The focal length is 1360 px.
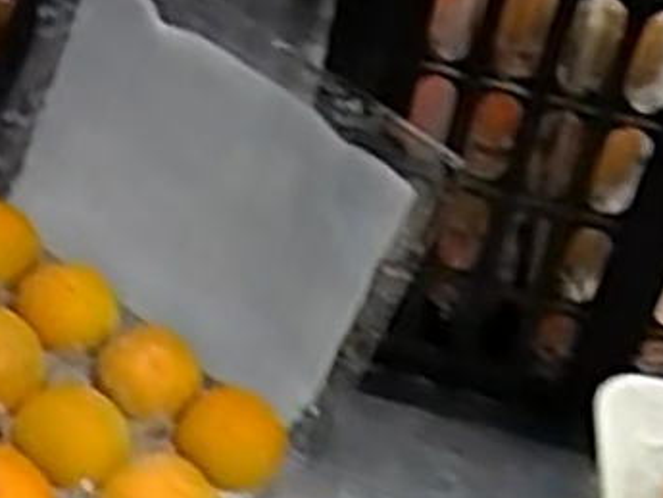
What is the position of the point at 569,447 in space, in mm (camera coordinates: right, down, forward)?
(122, 101, 706)

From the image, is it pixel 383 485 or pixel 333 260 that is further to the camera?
pixel 383 485

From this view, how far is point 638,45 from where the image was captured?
58.9 centimetres

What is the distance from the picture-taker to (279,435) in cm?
64.3

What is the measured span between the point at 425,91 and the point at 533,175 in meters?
0.088

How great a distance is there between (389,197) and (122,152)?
0.146 m

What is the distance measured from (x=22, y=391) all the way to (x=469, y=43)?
259 millimetres

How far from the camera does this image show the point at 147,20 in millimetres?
629

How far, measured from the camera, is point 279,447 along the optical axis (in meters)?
0.640

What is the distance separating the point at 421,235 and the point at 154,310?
0.152 metres

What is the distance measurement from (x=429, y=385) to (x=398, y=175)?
0.166m

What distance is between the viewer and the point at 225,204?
63.1 centimetres

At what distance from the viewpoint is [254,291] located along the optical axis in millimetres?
639

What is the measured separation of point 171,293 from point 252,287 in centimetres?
4.9

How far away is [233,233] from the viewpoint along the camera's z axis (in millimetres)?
635

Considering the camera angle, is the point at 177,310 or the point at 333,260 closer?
the point at 333,260

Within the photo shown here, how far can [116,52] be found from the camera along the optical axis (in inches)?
25.34

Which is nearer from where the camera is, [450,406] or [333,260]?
[333,260]

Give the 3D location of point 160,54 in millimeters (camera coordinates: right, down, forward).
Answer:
(-80, -91, 632)

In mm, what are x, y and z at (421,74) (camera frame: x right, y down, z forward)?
(40, -78, 601)

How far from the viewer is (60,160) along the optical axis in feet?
2.210
